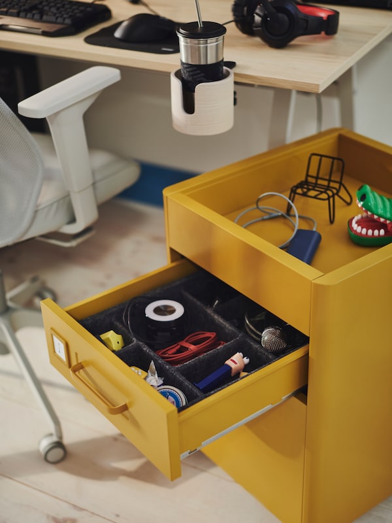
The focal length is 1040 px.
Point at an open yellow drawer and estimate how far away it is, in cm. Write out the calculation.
Location: (140, 397)
Edge pixels: (46, 332), (281, 401)
Apparent span = √((281 - 46)² + (401 - 332)²) = 245 px
True span ≈ 37.6 cm
Depth = focal length · true span / apparent span = 1040 · 37.6 / 245 = 159.6 cm
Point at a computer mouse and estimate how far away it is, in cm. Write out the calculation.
Location: (145, 29)
Edge pixels: (114, 31), (175, 26)
Apparent span = √((175 - 114)² + (31 - 26)²) = 61 px
True span ≈ 11.6 cm
Depth = focal length · true span / apparent span = 1040 · 11.6 / 61 = 197.8 cm
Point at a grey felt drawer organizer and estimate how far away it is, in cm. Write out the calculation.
Location: (198, 316)
Edge pixels: (80, 321), (308, 339)
Apparent span = √((308 - 80)² + (339 - 321)²) = 229 px
True span ≈ 38.5 cm
Depth = focal length · true span / apparent span = 1040 · 38.5 / 229 = 174.8 cm
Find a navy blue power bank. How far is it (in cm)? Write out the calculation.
Location: (304, 244)
Edge pixels: (295, 257), (314, 231)
Apparent span = √((314 - 295)² + (257 - 231)²) = 32 px
True span ≈ 5.3 cm
Depth = focal length · true span / apparent span = 1040 · 5.3 / 32 = 172.2 cm
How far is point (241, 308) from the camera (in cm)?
181.7
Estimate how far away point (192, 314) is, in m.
1.80
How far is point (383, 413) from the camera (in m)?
1.76
